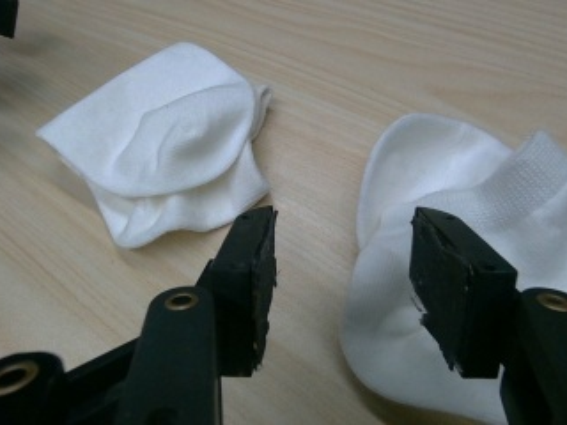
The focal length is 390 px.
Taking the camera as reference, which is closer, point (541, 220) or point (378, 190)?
point (541, 220)

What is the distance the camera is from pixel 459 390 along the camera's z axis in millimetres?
104

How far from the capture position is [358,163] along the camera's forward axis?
0.162 meters

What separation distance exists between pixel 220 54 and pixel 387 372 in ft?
0.600

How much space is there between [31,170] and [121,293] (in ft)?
0.280

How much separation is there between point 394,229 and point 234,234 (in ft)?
0.198

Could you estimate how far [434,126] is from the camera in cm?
14.2

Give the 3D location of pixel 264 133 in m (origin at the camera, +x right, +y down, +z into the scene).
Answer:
(-0.008, -0.036, 0.178)

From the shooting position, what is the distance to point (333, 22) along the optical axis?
0.720ft

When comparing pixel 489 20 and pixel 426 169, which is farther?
pixel 489 20

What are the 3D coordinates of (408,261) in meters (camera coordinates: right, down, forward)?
(0.038, 0.015, 0.114)

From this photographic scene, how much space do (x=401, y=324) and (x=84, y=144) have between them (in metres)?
0.143

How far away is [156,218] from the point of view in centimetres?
14.7

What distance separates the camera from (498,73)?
181 mm

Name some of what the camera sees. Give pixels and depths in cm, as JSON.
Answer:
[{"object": "folded sock", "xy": [165, 140], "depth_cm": 14.9}]

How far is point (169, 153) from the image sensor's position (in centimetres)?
14.7

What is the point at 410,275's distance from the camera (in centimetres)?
10.9

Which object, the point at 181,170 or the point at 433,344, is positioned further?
the point at 181,170
